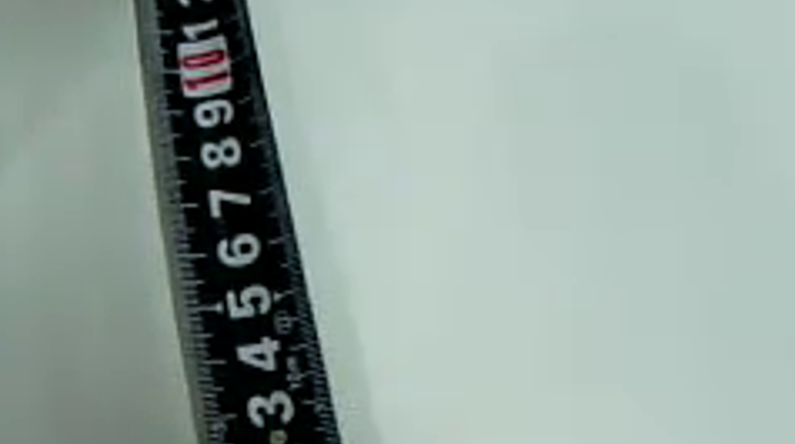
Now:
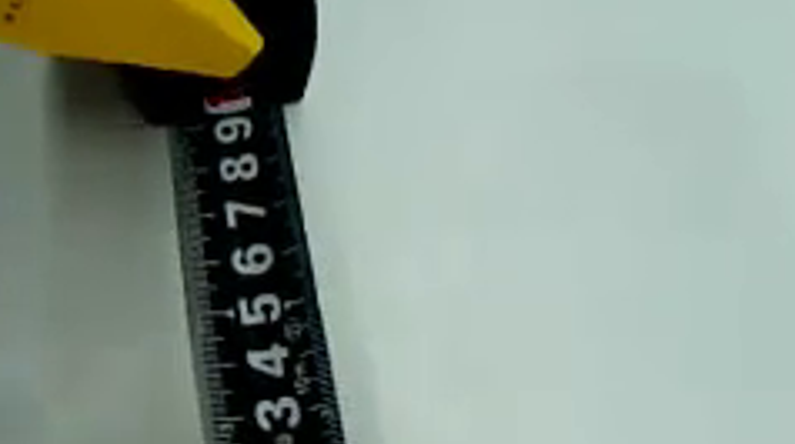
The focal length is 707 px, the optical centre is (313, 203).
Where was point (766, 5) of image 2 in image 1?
out of view
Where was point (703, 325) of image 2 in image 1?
[610, 55]
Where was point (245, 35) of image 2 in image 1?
out of view
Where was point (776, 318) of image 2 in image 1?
[685, 58]
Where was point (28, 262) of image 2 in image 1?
[3, 18]
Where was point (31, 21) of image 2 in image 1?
out of view
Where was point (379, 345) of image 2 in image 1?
[305, 58]
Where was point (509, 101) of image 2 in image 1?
out of view
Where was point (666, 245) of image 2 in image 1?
out of view
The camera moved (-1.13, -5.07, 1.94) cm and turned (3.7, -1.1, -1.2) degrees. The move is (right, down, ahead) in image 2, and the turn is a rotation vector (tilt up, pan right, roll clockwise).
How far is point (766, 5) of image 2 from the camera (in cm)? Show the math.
Same point in image 1: out of view, so can't triangulate
Depth ≈ 17.2 cm
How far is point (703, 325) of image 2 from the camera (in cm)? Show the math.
Same point in image 1: (610, 55)
Lens distortion: too large to triangulate
Depth ≈ 13.8 cm
